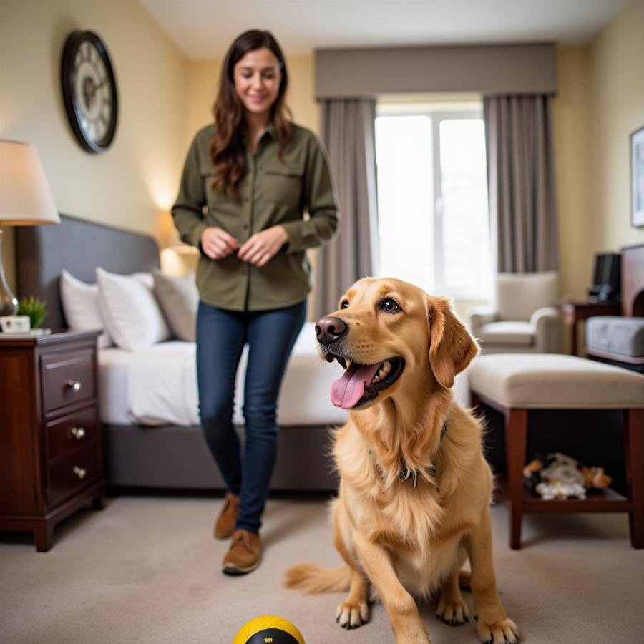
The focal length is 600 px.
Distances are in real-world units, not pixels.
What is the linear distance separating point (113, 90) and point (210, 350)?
2619 mm

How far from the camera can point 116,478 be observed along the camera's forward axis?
2506 mm

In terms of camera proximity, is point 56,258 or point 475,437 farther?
point 56,258

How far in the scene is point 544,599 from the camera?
1609 mm

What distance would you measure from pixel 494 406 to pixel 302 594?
0.95 metres

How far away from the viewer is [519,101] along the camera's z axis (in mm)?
5723

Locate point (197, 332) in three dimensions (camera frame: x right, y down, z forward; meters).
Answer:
(-0.42, 0.04, 2.03)

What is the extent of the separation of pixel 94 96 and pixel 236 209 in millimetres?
2066

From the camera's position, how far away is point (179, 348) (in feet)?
8.71

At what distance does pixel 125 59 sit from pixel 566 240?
4.31m

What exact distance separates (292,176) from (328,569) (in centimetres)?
128

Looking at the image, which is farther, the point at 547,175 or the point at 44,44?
the point at 547,175

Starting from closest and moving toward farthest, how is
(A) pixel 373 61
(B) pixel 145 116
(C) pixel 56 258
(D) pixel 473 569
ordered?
(D) pixel 473 569 → (C) pixel 56 258 → (B) pixel 145 116 → (A) pixel 373 61

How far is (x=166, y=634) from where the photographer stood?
147 centimetres

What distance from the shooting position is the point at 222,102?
2.06 metres

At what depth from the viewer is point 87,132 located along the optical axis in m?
3.46

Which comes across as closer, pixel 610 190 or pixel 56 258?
pixel 56 258

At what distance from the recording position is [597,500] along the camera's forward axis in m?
1.99

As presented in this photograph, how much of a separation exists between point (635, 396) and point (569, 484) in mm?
379

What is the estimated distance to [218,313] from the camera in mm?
1991

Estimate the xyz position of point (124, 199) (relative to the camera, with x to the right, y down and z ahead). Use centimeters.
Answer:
(-136, -84, 413)

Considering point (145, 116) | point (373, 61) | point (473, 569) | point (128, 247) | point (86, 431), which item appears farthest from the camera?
point (373, 61)

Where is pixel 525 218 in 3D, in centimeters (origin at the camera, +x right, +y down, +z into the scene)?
(196, -100, 576)
